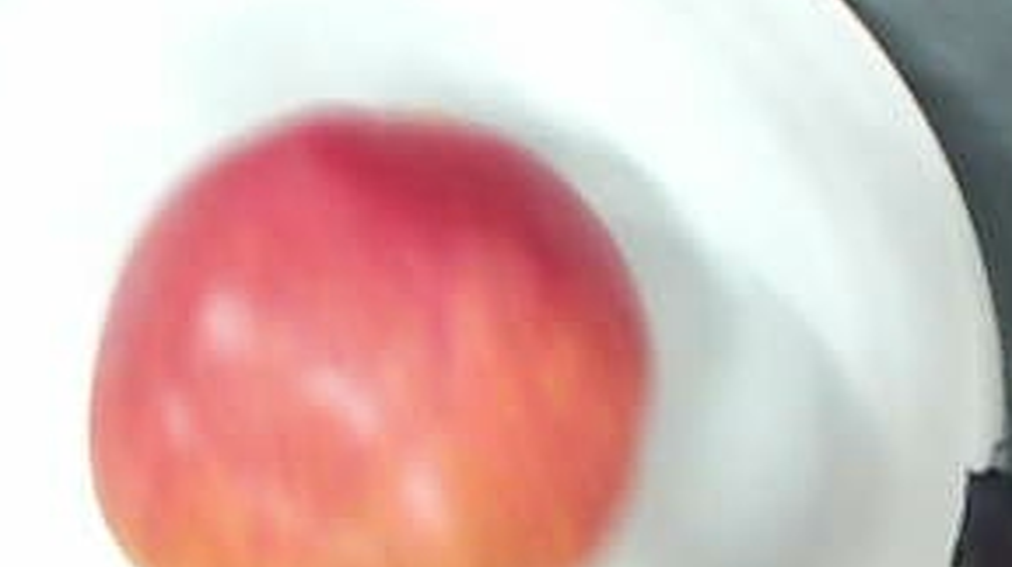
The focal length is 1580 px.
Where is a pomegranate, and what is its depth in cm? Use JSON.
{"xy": [372, 383], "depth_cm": 18.8}
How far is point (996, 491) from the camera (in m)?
0.12
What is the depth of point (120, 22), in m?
0.28
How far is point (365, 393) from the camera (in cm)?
18.8
